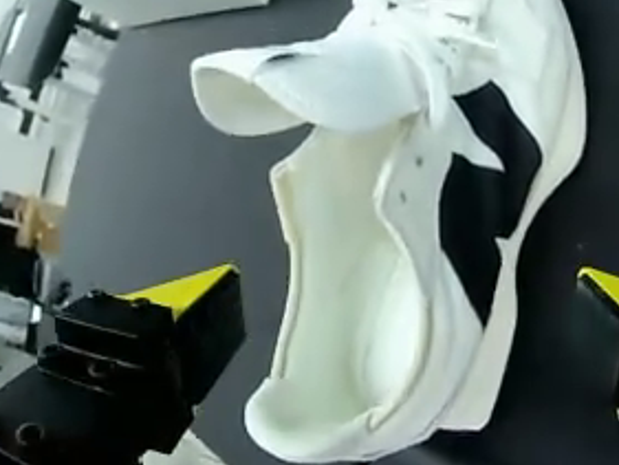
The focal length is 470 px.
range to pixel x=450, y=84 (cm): 16.7
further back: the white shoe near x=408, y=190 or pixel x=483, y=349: pixel x=483, y=349
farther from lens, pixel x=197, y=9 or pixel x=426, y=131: pixel x=197, y=9
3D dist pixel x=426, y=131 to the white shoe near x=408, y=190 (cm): 2.4
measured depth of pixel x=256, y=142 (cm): 37.9
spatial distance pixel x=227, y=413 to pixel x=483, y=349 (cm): 24.8
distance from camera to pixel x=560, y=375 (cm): 20.6
